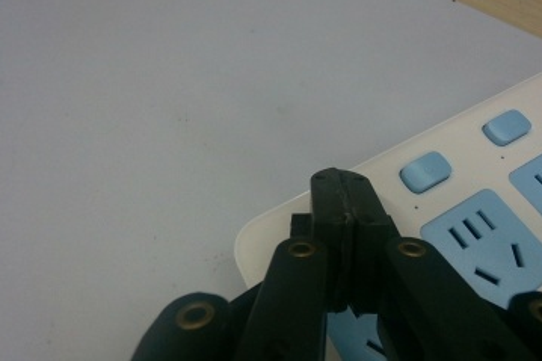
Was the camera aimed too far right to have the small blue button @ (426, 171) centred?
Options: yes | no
no
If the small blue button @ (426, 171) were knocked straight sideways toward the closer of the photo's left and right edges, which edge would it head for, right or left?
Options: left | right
right
